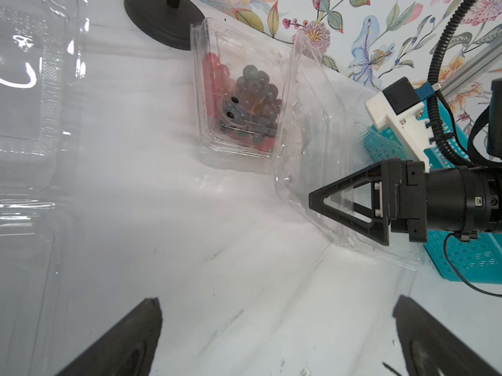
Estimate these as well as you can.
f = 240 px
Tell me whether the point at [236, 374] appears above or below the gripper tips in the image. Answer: Below.
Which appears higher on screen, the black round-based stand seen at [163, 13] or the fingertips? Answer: The black round-based stand seen at [163, 13].
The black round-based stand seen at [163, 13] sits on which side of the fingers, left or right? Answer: Left.
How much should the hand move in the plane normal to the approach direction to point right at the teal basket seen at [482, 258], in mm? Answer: 282 millimeters to the right, then 160 millimeters down.
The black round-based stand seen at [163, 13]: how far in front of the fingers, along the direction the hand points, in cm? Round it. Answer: About 32 centimeters.
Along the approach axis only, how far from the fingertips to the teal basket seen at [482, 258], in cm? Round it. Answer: About 19 centimeters.
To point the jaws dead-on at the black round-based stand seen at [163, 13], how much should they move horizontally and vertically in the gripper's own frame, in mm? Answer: 154 millimeters to the left, then 124 millimeters up.
